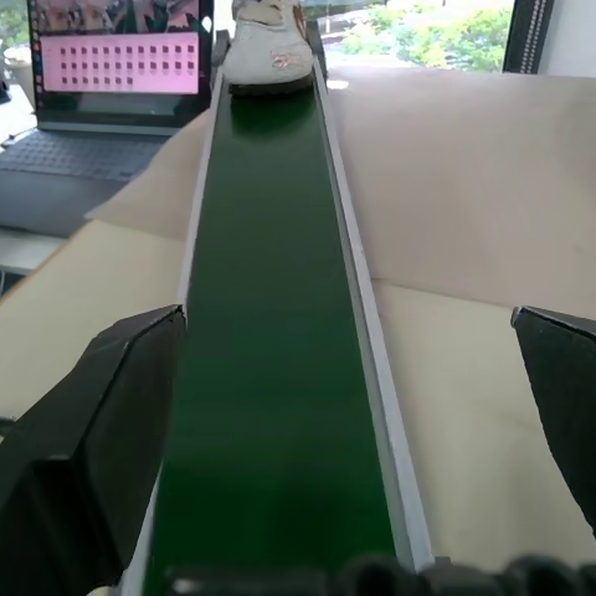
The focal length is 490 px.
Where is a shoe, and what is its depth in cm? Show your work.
Location: (271, 46)
Edge pixels: (230, 47), (309, 47)
Size in pixels = 309 - 230 = 79 px
Actual size: about 6.7 cm
Distance = focal length * actual size / size in pixels = 490 * 6.7 / 79 = 41.6 cm
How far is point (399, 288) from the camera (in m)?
0.30
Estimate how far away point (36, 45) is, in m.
0.73
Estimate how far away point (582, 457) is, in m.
0.08
